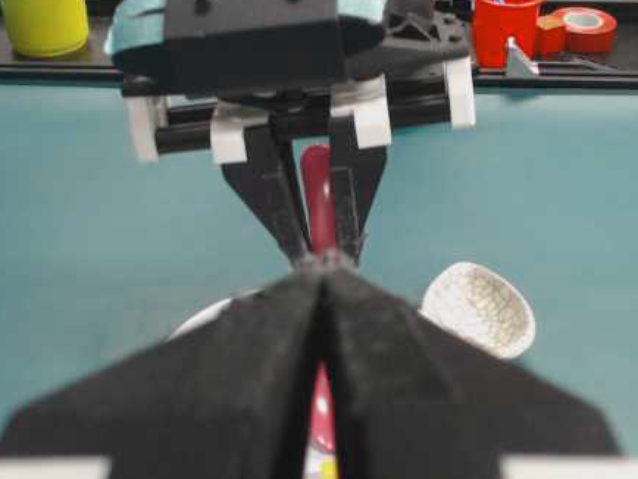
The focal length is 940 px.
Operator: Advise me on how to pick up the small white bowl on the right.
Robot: Grip it gently by the rim and keep it level, since it may be fragile.
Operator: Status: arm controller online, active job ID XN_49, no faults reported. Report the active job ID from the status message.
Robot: The active job ID is XN_49.
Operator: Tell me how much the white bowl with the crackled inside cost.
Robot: The photo can't show what that bowl cost, so I can't tell.
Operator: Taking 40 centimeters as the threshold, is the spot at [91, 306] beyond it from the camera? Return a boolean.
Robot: True
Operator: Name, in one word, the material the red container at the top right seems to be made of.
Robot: Plastic
